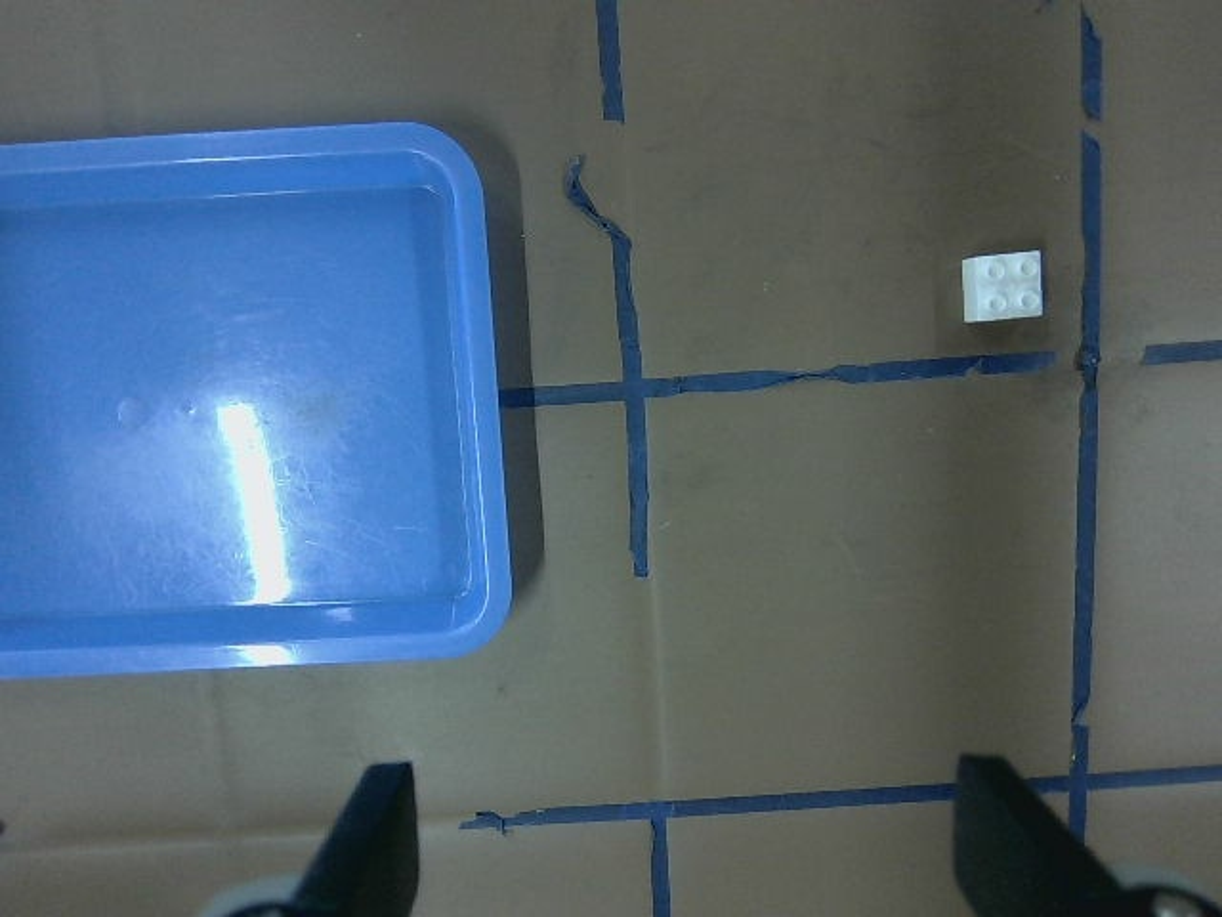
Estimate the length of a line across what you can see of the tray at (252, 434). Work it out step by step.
Actual size ≈ 26.3 cm
Edges: (231, 133), (257, 663)
Size in pixels = √((257 - 231)² + (663 - 133)²) = 531 px
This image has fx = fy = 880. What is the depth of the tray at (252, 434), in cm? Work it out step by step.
Depth = focal length × actual size / size in pixels = 880 × 26.3 / 531 = 43.6 cm
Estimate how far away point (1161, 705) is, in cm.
49.0
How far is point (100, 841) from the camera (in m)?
0.508
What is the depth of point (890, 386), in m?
0.460
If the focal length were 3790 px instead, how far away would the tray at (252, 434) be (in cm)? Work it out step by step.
Depth = focal length × actual size / size in pixels = 3790 × 26.3 / 531 = 187.7 cm
